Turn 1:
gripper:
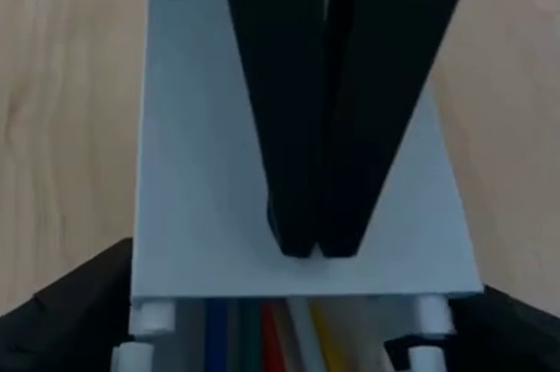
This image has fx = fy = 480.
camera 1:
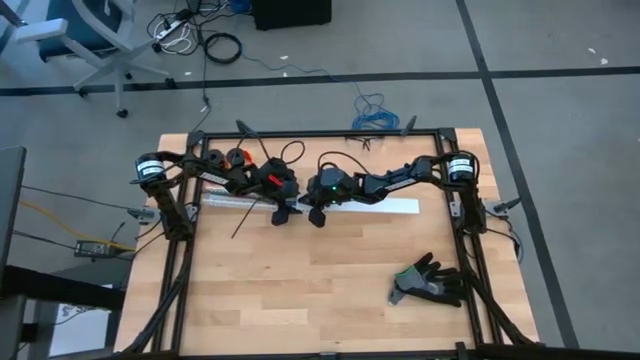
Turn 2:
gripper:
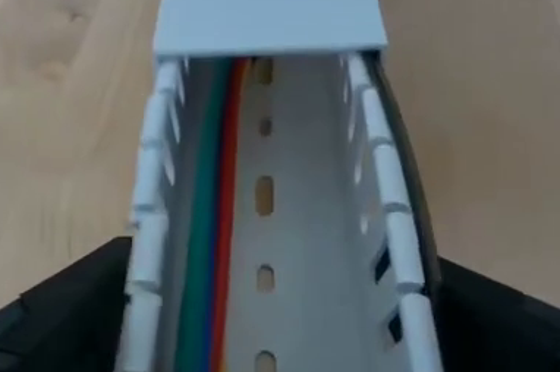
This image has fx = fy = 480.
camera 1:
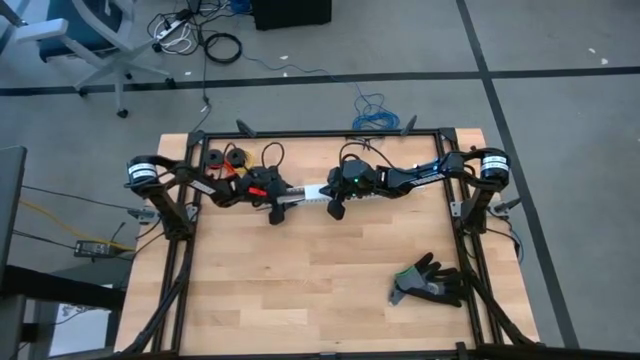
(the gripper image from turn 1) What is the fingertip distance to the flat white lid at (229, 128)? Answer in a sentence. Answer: I estimate 3.8 cm.
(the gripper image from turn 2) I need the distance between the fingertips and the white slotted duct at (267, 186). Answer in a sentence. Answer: It measures 2.8 cm.
